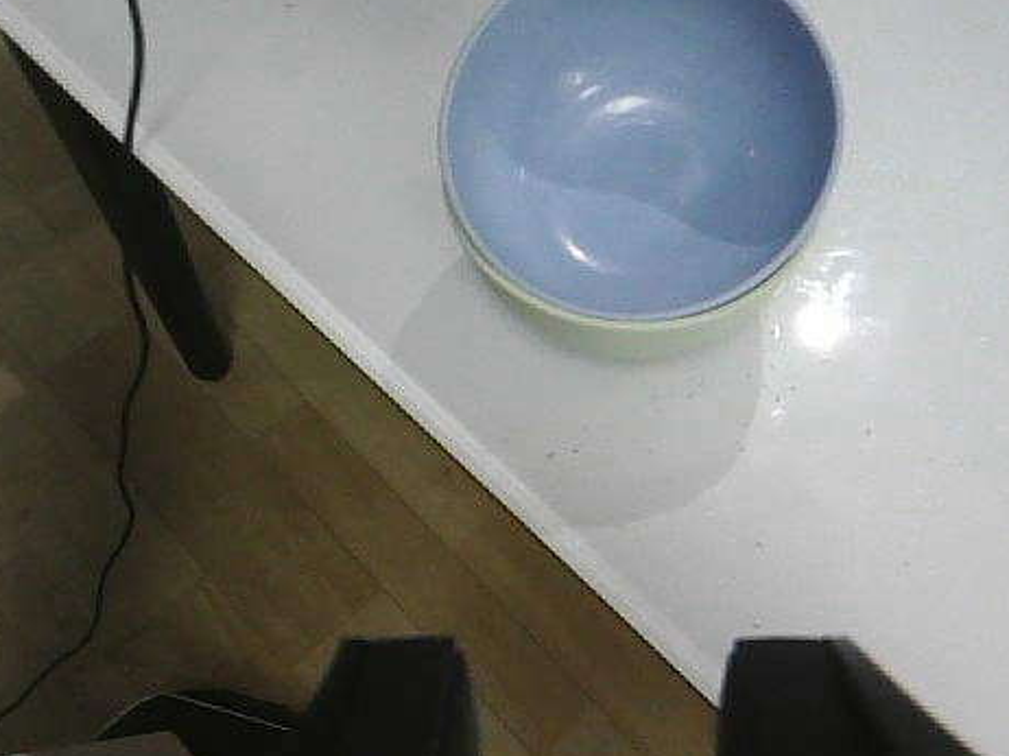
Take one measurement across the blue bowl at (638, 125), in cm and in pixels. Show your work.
Physical size ≈ 13.3 cm
Opposite edges: (440, 134), (835, 134)
Size in the image = 835 - 440 = 395 px
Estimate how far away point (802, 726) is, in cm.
9.5
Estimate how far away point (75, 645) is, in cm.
109.4
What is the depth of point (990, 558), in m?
0.372
